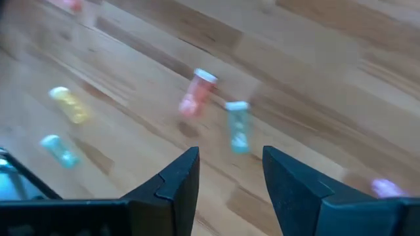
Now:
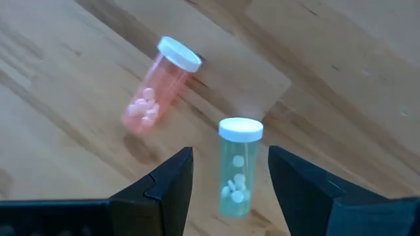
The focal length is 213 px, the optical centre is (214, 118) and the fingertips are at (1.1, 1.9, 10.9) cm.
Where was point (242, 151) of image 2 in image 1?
[240, 118]
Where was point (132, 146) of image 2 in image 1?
[182, 128]
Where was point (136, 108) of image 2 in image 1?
[185, 105]
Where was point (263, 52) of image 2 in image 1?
[245, 70]
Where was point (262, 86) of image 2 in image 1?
[247, 86]
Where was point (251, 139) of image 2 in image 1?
[243, 108]
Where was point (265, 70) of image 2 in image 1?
[248, 78]
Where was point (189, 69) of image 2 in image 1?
[210, 82]
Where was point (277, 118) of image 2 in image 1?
[257, 101]
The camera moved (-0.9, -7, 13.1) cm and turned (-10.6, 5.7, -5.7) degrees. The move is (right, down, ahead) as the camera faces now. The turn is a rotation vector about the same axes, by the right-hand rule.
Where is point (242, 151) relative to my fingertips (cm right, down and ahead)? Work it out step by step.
In image 1: (240, 118)
Lens distortion: small
With the camera's turn undone = (240, 118) rotated by (10.6, -5.7, 5.7) degrees = (221, 80)
Shift in y = 80 - 151 = -71 px
Pixels from centre = 80 - 118 = -38 px
Depth = (focal length · move down - pixels from centre · move ahead) / shift = (213 · (-7) - (-38) · 13.1) / (-71) = (-1491 - (-497.8)) / (-71) = -993.2 / (-71) = 14.0 cm
Right of the camera = (x - centre x) · depth / focal length = (242 - 214) · 14.0 / 213 = 1.8 cm
Down from the camera = (y - centre y) · depth / focal length = (151 - 118) · 14.0 / 213 = 2.2 cm
From the fingertips = (right, down, depth) - fingertips = (1.8, 2.2, 14.0) - (1.1, 1.9, 10.9) = (0.7, 0.3, 3.1) cm
If I closed now, would that point be between the fingertips? no
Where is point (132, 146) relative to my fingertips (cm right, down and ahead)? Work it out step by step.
In image 1: (182, 128)
Lens distortion: small
With the camera's turn undone = (182, 128) rotated by (10.6, -5.7, 5.7) degrees = (161, 84)
Shift in y = 84 - 146 = -62 px
Pixels from centre = 84 - 118 = -34 px
Depth = (focal length · move down - pixels from centre · move ahead) / shift = (213 · (-7) - (-34) · 13.1) / (-62) = (-1491 - (-445.4)) / (-62) = -1045.6 / (-62) = 16.9 cm
Right of the camera = (x - centre x) · depth / focal length = (132 - 214) · 16.9 / 213 = -6.5 cm
Down from the camera = (y - centre y) · depth / focal length = (146 - 118) · 16.9 / 213 = 2.2 cm
From the fingertips = (right, down, depth) - fingertips = (-6.5, 2.2, 16.9) - (1.1, 1.9, 10.9) = (-7.6, 0.3, 6.0) cm
If I closed now, would that point be between the fingertips? no
